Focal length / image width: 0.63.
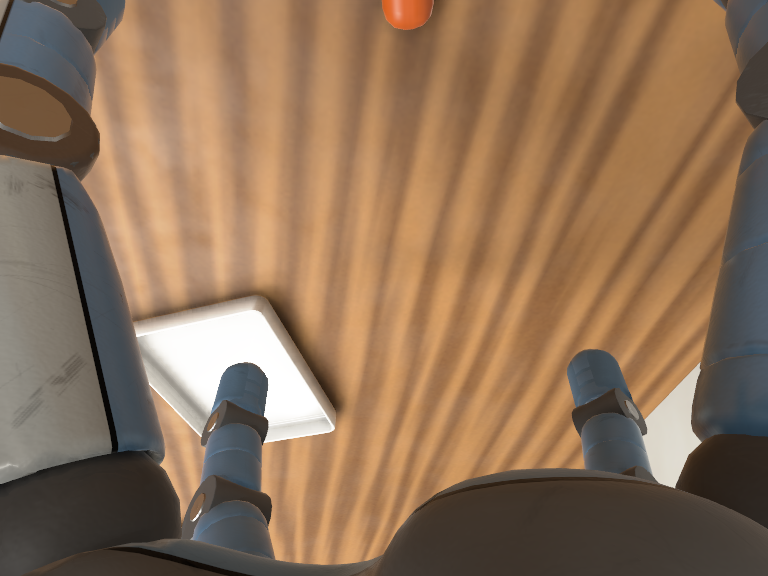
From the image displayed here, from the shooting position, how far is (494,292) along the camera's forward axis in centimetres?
39.7

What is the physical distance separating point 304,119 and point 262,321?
7.23 inches

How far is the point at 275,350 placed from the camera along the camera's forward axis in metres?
0.442

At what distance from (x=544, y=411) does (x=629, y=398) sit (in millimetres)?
330

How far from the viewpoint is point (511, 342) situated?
437 mm

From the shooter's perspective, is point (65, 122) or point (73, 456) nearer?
point (73, 456)

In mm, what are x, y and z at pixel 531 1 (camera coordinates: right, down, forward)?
(78, -152, 259)

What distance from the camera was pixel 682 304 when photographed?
15.93 inches

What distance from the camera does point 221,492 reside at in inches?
6.21

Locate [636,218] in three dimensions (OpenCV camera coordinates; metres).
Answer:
(0.180, -0.050, 0.349)

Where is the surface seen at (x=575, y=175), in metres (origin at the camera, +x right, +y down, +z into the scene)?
(0.128, -0.075, 0.327)

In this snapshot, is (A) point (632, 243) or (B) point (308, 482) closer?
(A) point (632, 243)

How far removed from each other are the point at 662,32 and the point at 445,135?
0.423 feet

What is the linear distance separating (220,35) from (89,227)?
0.245m

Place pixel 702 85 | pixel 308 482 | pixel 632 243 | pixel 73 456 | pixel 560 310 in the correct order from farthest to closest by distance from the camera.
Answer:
pixel 308 482 → pixel 560 310 → pixel 632 243 → pixel 702 85 → pixel 73 456

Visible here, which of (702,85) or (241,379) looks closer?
(241,379)

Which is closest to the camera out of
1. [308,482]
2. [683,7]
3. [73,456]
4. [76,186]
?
[73,456]

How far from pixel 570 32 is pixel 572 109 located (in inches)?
1.75

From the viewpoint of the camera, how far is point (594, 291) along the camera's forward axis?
1.299 feet

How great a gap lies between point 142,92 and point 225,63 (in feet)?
0.183

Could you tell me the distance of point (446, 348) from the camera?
443 mm

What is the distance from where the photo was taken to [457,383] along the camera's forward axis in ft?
1.564

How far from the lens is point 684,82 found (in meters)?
0.286
